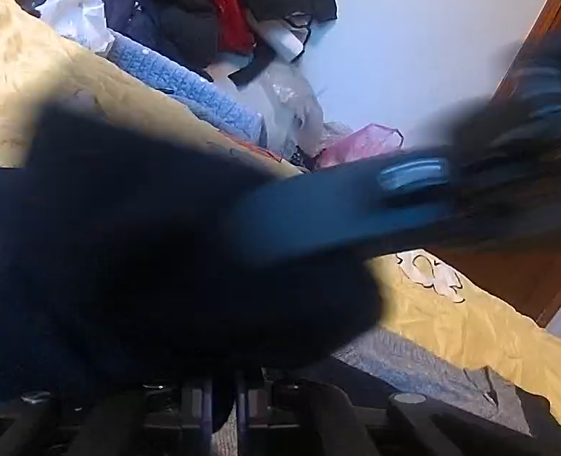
<question>Give the depth of point (234, 51) relative to the camera.</question>
<answer>The camera is 5.5 feet from point (234, 51).</answer>
<question>Which is at less depth: point (488, 67) or point (298, 109)?</question>
<answer>It looks like point (298, 109) is nearer.</answer>
<question>Depth ordering question: point (49, 428) in front of point (184, 7) relative to the camera? Yes or no?</question>
<answer>Yes.</answer>
<question>distance point (184, 7) and point (306, 428)</question>
<answer>4.8 feet</answer>
<question>Work out how far point (298, 109) is from point (488, 67).</question>
<answer>Close to 3.2 feet.</answer>
<question>Quick one: depth of point (306, 428)?</question>
<answer>Maybe 0.3 feet.</answer>
<question>Can you estimate how far point (234, 51) is from point (49, 428)?</question>
<answer>5.6 feet</answer>
